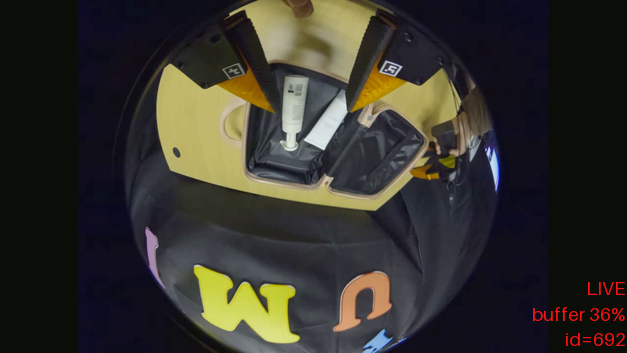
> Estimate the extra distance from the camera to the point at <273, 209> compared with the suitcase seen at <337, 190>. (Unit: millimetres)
165
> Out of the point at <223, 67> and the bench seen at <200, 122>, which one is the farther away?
bench seen at <200, 122>
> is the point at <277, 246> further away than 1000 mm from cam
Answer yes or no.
no
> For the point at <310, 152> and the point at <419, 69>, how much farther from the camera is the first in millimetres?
374
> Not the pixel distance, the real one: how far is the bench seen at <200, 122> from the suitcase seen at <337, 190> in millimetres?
481
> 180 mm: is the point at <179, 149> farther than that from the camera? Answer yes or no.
yes
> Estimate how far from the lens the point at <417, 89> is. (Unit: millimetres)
318
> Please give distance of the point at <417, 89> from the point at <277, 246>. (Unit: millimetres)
752
